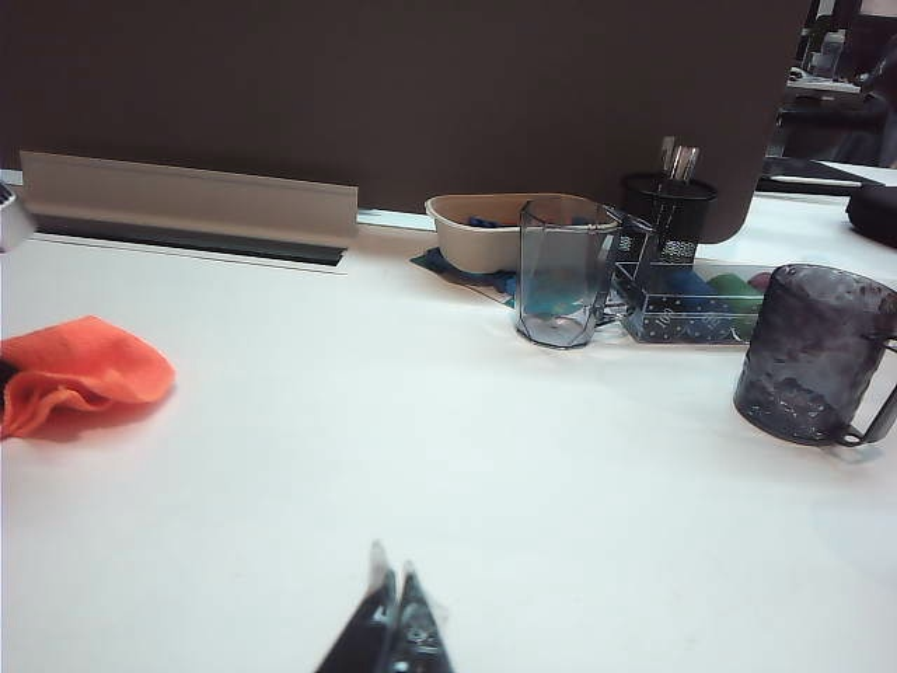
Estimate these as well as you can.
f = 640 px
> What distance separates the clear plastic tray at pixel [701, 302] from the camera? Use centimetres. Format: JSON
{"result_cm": 51.3}
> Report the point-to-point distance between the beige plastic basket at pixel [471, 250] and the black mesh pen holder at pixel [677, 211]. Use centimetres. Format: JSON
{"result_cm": 19.1}
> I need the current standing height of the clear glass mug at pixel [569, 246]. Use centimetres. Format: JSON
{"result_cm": 9.4}
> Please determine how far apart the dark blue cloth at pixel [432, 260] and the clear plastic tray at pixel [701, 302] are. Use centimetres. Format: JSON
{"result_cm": 25.5}
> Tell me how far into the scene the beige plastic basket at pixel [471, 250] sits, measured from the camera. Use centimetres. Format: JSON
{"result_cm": 57.3}
